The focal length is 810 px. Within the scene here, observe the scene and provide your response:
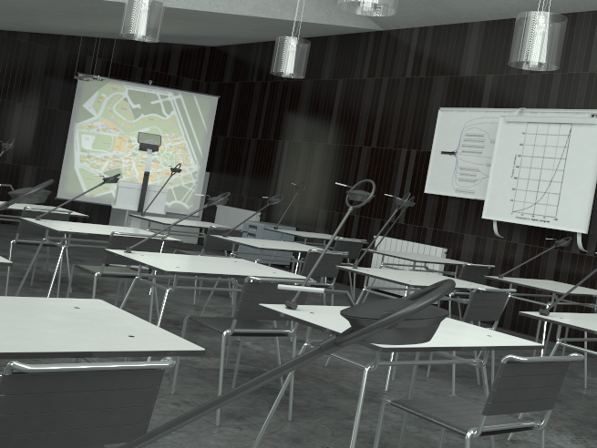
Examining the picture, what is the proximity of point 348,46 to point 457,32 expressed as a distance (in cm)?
184

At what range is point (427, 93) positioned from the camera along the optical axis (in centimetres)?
945

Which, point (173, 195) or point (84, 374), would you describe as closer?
point (84, 374)

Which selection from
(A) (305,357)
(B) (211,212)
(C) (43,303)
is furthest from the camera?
(B) (211,212)

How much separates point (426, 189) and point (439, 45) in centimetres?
171

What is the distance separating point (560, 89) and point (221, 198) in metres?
4.92

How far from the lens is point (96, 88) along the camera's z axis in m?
11.3

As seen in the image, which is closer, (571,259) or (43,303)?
(43,303)

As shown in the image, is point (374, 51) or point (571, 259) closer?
point (571, 259)

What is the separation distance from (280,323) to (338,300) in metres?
2.01

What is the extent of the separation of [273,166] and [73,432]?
389 inches

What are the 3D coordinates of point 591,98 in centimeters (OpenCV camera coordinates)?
(282, -121, 778)

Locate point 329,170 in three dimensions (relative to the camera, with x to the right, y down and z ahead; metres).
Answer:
(0.41, -0.70, 10.63)

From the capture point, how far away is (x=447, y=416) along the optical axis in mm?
2871

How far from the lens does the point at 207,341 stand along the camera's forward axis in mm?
5525

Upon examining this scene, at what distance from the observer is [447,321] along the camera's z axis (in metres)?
3.44

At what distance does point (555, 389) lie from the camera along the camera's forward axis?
285cm

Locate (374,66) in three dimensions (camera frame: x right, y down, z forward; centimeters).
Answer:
(96, -200, 1021)

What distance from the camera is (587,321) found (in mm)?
4199

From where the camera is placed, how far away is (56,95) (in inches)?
462

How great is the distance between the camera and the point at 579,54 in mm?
7943

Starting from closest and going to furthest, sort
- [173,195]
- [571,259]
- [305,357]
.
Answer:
[305,357], [571,259], [173,195]

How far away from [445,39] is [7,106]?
618 centimetres
